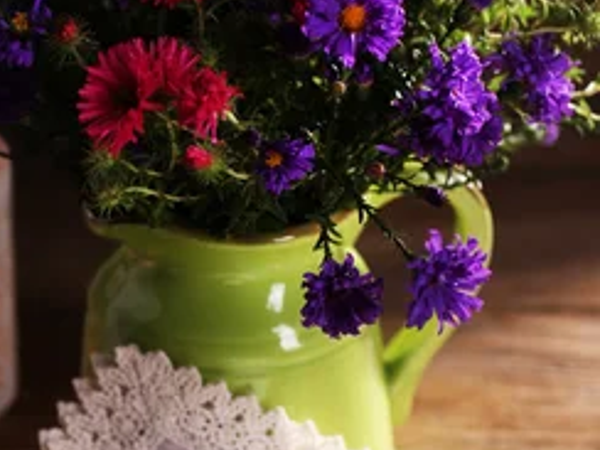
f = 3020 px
Which is farther out, the point at 547,266 or the point at 111,25? Answer in a sentence.
Comparing the point at 111,25 and the point at 547,266, the more distant object is the point at 547,266.
Work out how far the green ceramic pitcher is from the camera's viewpoint. Answer in a sentence.
The distance between the camera and the green ceramic pitcher comes out to 1055 millimetres.
Camera-to-point at 28,82 range? Answer in a sentence.
Relative to the camera, the point at 28,82 sits at a depth of 1013 millimetres.
What's the 3D distance the green ceramic pitcher at pixel 266,325 to the point at 111,25? Answer in a sentence.
The point at 111,25 lies at a distance from the green ceramic pitcher at pixel 266,325 of about 119 millimetres.
How far is the point at 443,143 from where the picture was taken? Answer in a sentence.
As far as I can tell, the point at 443,143 is 963 millimetres from the camera.
Based on this photo, what's the distance between the point at 443,143 and the point at 547,266? Answer in a sentence.
Between the point at 443,143 and the point at 547,266, the distance is 350 millimetres.
